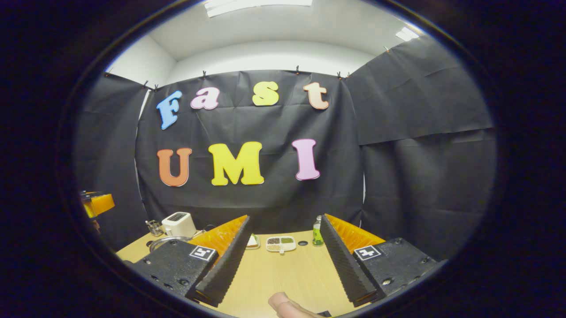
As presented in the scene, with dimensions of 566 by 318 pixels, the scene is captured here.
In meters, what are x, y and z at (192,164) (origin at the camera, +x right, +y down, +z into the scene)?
(-0.634, 0.018, 0.842)

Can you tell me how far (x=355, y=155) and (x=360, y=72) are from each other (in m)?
0.77

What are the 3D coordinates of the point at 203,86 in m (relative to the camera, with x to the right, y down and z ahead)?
(-0.662, -0.707, 0.875)

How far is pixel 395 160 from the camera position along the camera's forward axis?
0.66 meters

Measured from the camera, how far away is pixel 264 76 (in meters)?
0.96

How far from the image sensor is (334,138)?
0.97m

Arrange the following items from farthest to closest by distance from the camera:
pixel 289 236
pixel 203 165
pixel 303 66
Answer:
pixel 303 66
pixel 203 165
pixel 289 236

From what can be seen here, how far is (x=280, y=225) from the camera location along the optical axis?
2.995 ft

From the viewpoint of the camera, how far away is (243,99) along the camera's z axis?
940 millimetres

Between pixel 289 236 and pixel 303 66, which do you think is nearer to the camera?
pixel 289 236

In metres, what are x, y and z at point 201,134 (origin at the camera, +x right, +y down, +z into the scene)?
(-0.578, -0.222, 0.872)

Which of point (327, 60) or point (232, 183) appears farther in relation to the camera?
point (327, 60)

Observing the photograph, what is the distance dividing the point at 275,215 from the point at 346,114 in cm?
99.9

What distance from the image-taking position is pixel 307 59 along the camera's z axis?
3.460 feet

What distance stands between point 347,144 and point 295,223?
2.452ft

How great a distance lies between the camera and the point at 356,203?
93.4 cm

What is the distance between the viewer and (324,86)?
3.234 feet

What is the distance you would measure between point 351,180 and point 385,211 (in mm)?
362

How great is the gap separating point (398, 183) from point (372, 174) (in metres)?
0.23

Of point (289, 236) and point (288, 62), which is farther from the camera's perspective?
point (288, 62)

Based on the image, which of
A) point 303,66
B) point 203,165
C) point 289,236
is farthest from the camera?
point 303,66

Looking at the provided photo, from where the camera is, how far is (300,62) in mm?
1051

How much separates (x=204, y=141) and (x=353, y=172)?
3.556 ft
